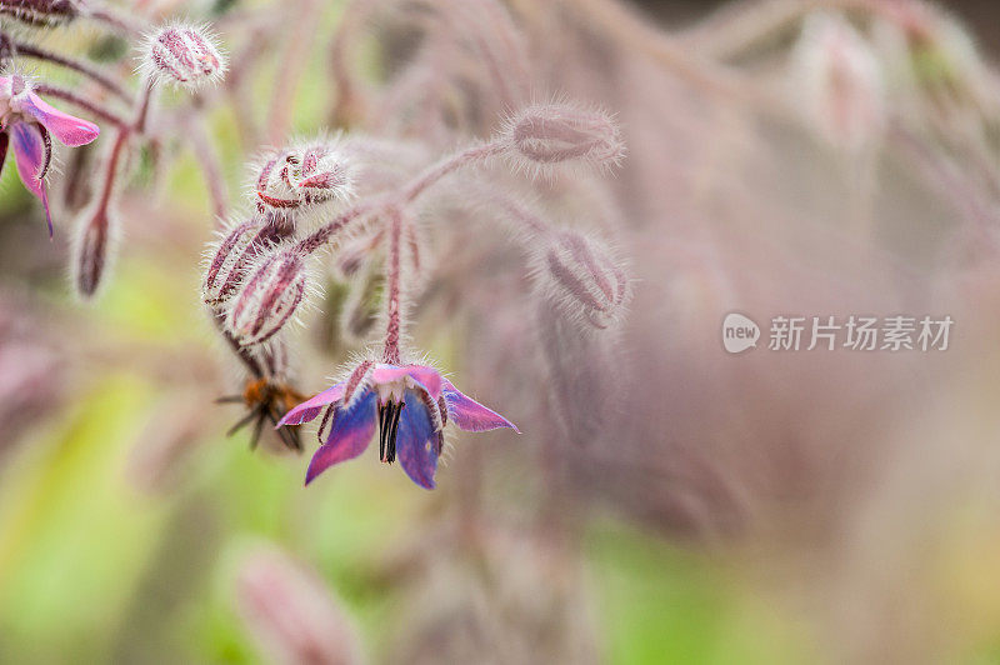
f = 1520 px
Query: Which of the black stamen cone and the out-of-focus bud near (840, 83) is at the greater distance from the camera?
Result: The out-of-focus bud is deeper.
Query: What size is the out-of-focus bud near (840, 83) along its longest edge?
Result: Best guess, 0.7 inches.
